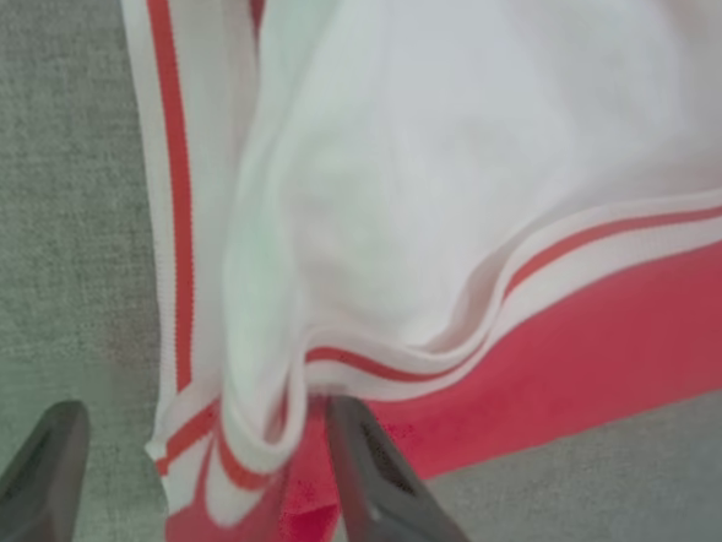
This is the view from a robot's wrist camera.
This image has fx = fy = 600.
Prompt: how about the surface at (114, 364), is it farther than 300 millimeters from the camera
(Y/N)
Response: N

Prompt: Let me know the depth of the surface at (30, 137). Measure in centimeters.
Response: Looks like 9.8 centimeters.

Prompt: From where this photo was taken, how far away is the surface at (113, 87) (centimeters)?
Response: Maybe 10.4 centimeters.

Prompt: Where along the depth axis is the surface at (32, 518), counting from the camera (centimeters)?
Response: The surface at (32, 518) sits about 6.6 centimeters away.

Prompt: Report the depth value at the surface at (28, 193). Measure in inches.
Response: About 3.9 inches.

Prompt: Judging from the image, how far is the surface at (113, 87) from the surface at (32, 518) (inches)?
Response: They're about 2.9 inches apart.

